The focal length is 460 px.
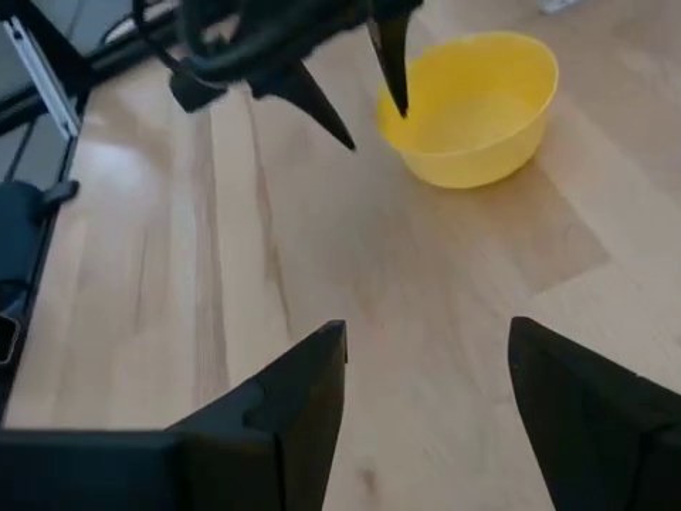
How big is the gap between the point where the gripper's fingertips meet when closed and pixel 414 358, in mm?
150

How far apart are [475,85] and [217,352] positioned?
26.4cm

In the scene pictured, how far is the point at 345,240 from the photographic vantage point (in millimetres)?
321

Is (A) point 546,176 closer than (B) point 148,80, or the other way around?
(A) point 546,176

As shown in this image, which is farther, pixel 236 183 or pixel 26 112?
pixel 26 112

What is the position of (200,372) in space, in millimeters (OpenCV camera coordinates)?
(-90, 76, 307)

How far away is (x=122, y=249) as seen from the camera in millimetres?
423

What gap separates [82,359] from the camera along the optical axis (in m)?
0.361

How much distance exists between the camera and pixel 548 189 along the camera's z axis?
0.909ft

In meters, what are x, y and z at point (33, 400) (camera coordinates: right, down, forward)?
(-0.225, 0.107, 0.356)

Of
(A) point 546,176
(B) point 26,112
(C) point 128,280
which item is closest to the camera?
(A) point 546,176

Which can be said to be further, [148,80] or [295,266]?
[148,80]

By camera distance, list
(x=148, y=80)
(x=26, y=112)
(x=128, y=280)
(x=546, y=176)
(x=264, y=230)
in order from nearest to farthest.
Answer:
1. (x=546, y=176)
2. (x=264, y=230)
3. (x=128, y=280)
4. (x=148, y=80)
5. (x=26, y=112)

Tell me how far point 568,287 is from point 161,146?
0.427 metres

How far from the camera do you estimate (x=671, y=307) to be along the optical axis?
0.210 metres

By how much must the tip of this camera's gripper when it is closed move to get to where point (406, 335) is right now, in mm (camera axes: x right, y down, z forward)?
(18, 26, 153)

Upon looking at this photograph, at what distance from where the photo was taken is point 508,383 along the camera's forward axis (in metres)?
0.223

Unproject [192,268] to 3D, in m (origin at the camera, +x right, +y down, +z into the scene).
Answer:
(-0.115, 0.011, 0.370)

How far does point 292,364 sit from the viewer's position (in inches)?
3.19

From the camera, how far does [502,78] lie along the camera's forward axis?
0.323 meters

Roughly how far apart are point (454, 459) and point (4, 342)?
0.361m

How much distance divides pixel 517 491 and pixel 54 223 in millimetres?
499

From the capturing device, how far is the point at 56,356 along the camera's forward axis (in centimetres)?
37.5

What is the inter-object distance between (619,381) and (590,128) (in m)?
0.273

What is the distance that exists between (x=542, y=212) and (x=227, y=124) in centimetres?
32.9

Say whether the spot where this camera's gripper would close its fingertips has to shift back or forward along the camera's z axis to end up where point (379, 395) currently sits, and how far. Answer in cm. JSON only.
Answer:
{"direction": "forward", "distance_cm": 14.0}

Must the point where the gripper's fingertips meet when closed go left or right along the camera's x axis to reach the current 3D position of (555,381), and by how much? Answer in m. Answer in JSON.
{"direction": "right", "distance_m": 0.019}
